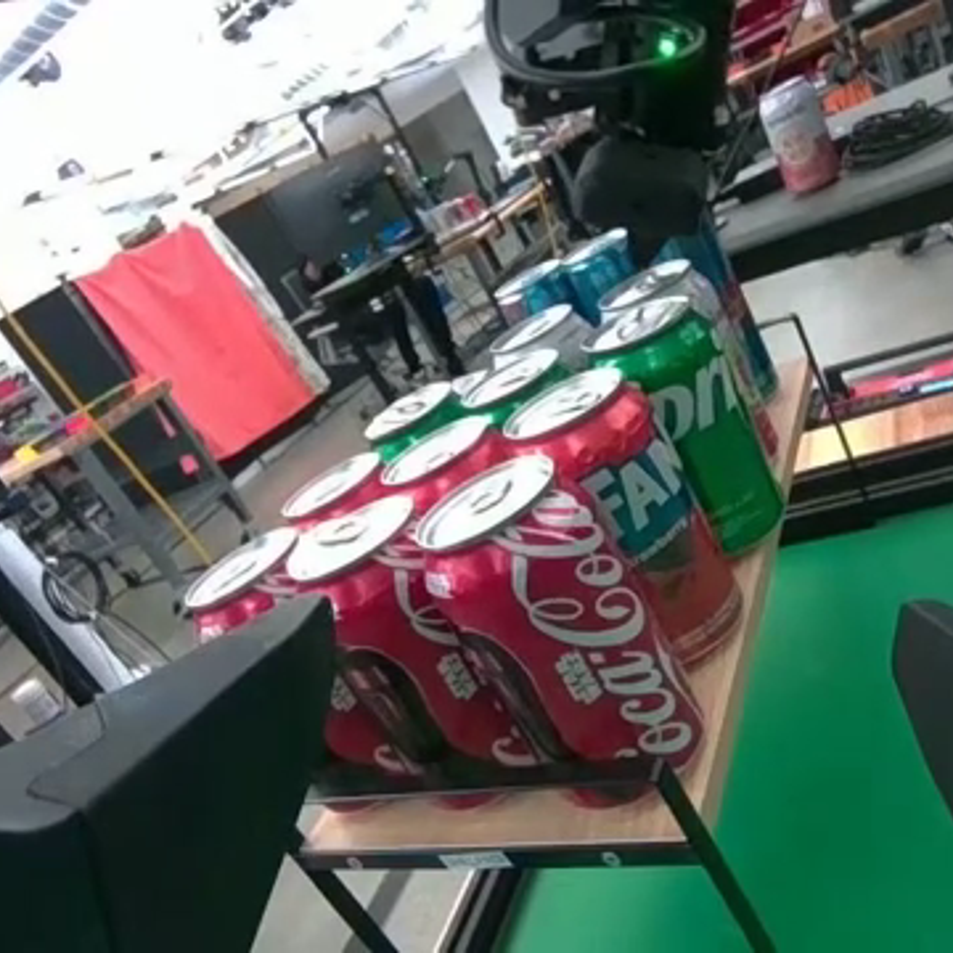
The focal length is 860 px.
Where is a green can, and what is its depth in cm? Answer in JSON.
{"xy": [657, 342], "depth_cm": 37.6}
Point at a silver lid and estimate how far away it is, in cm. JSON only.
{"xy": [348, 538], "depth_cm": 32.1}
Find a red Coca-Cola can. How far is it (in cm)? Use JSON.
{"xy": [536, 583], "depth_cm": 27.1}
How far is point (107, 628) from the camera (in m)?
3.493
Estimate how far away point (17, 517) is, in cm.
325.8
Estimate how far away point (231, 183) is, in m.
5.260
